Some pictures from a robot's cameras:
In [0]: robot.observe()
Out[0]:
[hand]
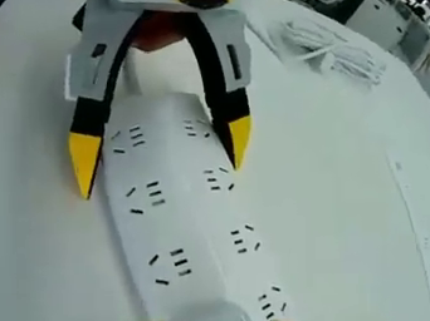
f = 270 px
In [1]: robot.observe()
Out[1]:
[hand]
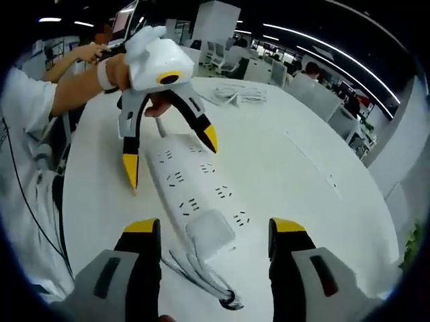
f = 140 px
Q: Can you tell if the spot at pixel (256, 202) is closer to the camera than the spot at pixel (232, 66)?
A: yes
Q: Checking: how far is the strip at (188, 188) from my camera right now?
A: roughly 18.3 cm
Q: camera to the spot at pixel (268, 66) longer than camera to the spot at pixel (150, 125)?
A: yes
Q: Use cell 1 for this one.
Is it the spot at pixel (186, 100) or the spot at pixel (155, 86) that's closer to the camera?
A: the spot at pixel (155, 86)
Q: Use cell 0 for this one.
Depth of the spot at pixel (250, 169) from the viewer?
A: roughly 23.1 cm
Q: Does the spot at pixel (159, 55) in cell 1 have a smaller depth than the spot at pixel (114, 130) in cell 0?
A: yes
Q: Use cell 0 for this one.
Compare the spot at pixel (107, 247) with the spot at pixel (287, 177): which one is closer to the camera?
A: the spot at pixel (107, 247)
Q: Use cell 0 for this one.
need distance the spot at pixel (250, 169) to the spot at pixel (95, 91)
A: roughly 14.3 cm
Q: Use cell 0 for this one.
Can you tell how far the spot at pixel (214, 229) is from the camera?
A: roughly 15.7 cm
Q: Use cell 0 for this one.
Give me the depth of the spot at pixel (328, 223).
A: roughly 23.0 cm
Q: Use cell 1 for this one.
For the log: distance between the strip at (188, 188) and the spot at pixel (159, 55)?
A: roughly 16.4 cm
